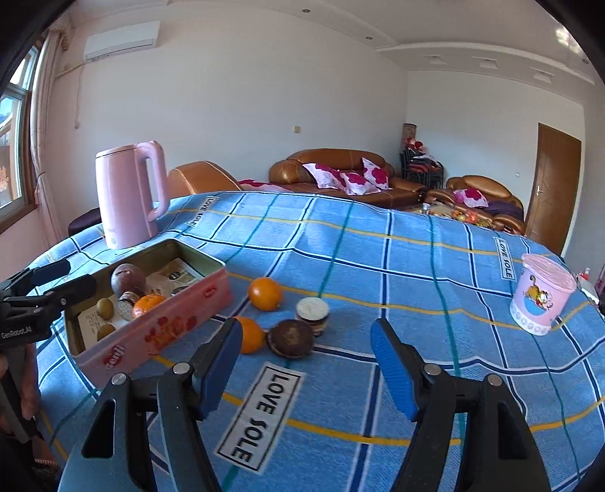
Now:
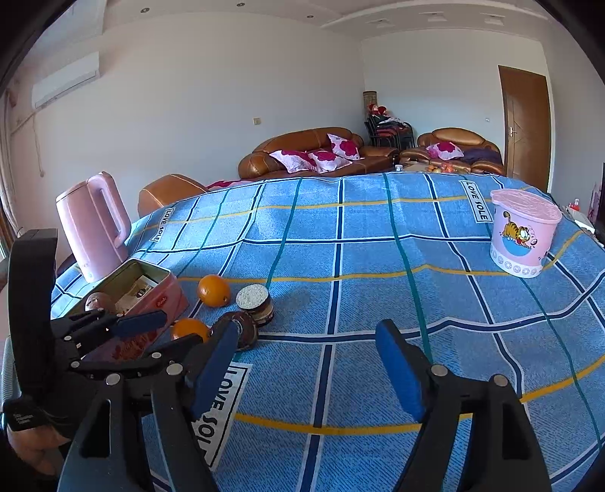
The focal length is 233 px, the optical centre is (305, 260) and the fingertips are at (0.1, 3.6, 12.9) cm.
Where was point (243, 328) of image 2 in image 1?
[301, 337]
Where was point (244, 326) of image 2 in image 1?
[303, 336]
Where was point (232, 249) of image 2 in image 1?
[280, 255]
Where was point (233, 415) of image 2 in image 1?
[284, 420]
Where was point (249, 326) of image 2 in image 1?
[309, 336]
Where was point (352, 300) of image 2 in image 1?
[398, 328]
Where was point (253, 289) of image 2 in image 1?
[314, 302]
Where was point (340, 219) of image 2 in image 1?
[386, 250]
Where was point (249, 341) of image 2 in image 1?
[307, 350]
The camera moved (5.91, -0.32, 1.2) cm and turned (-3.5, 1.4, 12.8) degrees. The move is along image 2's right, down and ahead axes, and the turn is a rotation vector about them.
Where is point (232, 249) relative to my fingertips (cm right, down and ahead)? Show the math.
In image 1: (280, 255)
Lens distortion: too large to triangulate
Depth by eye ≈ 33.6 cm
Right of the camera ≈ -10.9 cm
Down from the camera ≈ -1.6 cm
From the fingertips = (right, down, depth) - fingertips = (-10.9, -1.6, 33.6) - (0.1, 3.6, 12.9) = (-11.0, -5.2, 20.7) cm
Between the fingers? no
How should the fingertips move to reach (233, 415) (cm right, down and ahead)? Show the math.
In image 1: (284, 420)
Lens distortion: too large to triangulate
Depth by eye ≈ 13.5 cm
Right of the camera ≈ -5.2 cm
Down from the camera ≈ 11.2 cm
From the fingertips = (right, down, depth) - fingertips = (-5.2, 11.2, 13.5) - (0.1, 3.6, 12.9) = (-5.3, 7.6, 0.6) cm
Between the fingers? no
